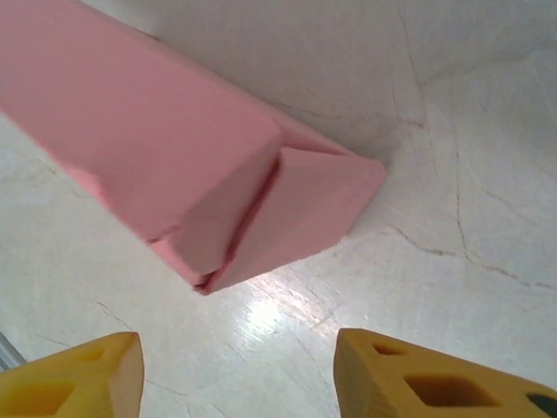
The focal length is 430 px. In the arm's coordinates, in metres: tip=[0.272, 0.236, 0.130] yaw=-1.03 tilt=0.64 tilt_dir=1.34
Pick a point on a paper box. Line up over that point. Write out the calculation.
Paper box: at (126, 126)
Where the gripper would land: (358, 261)
Gap right in the image ≈ -0.027 m
Gap up in the image ≈ 0.051 m
Image right, in the arm's axes = (cos(yaw), sin(yaw)) = (cos(-1.03), sin(-1.03)) = (0.515, -0.857)
Image up, in the arm's axes = (-sin(yaw), cos(yaw)) = (0.857, 0.515)
Move = gap right × image right + gap up × image up = -0.027 × (0.515, -0.857) + 0.051 × (0.857, 0.515) = (0.030, 0.049) m
Goal = tip + move = (0.272, 0.236) + (0.030, 0.049) = (0.302, 0.285) m
Distance to move = √(0.030² + 0.049²) = 0.057 m
Lined up before the move (within 0.02 m)? 0.057 ≥ 0.02, so no
